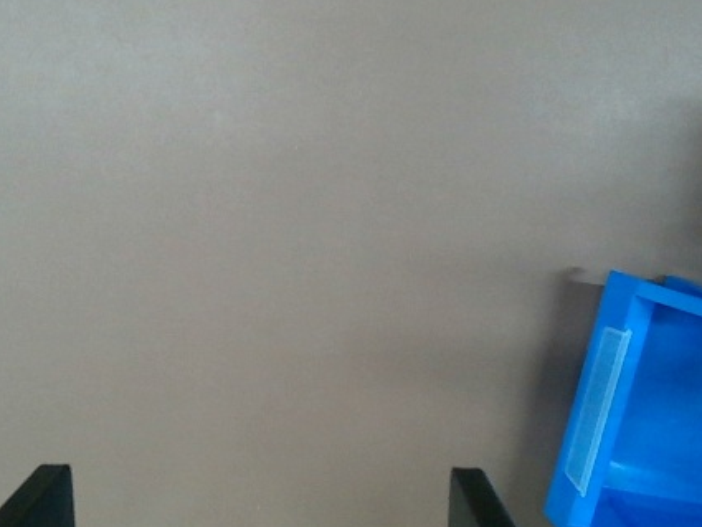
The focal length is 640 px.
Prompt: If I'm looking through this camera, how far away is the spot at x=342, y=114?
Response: ~23.3 inches.

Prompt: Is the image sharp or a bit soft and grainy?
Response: A bit soft and grainy

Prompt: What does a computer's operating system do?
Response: It manages the computer's hardware and lets other programs run on it.

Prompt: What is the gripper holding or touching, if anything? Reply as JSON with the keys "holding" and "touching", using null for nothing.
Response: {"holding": null, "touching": null}

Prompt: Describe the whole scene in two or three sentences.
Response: A mostly empty, plain greyish-beige surface fills the view. A blue open container with a pale strip on its side sits at the lower right, casting a shadow to its left. Two dark gripper fingertips show at the bottom edge.

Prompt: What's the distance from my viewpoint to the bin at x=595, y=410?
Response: ~22.8 inches.

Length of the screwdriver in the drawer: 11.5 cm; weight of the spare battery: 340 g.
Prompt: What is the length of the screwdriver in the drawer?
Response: 11.5 cm

